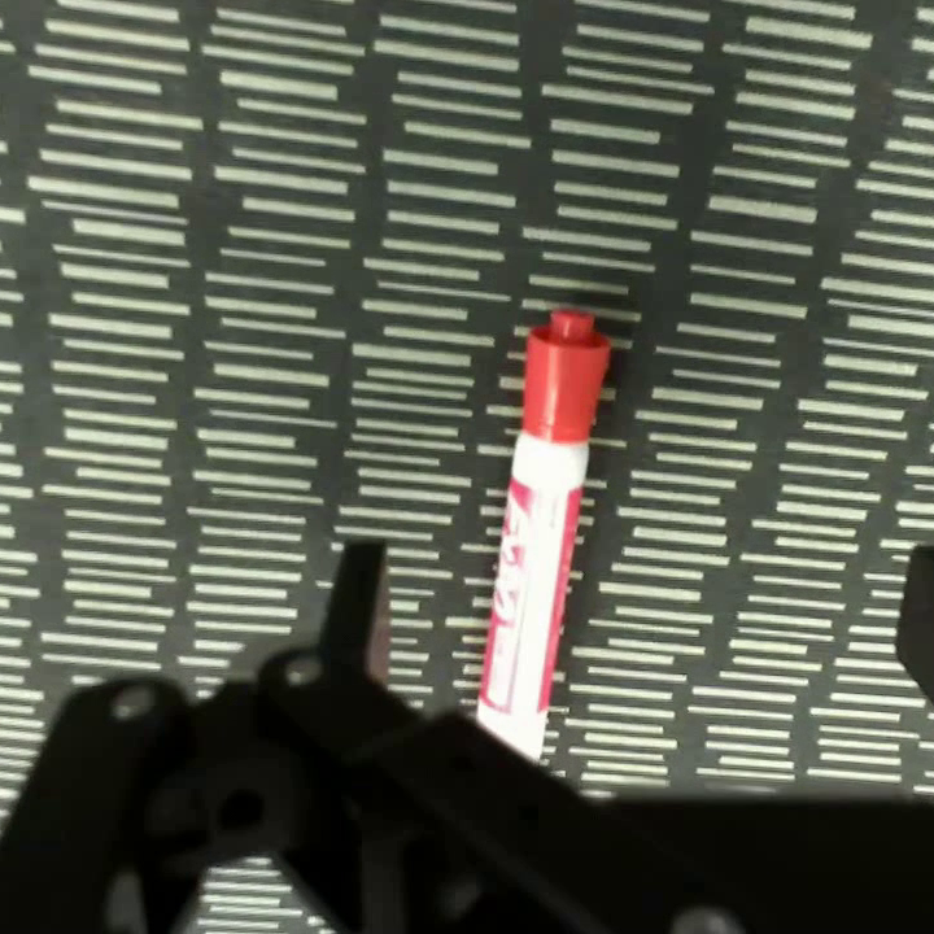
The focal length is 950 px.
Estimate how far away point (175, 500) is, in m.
0.237
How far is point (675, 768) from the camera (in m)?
0.279
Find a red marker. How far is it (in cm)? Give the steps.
Location: (567, 352)
Edge pixels: (502, 526), (574, 539)
Apparent size = sqrt((574 - 502)^2 + (539 - 526)^2) = 73 px
Actual size: about 1.7 cm
Depth = focal length * actual size / apparent size = 950 * 1.7 / 73 = 22.1 cm
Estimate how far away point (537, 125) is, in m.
0.201
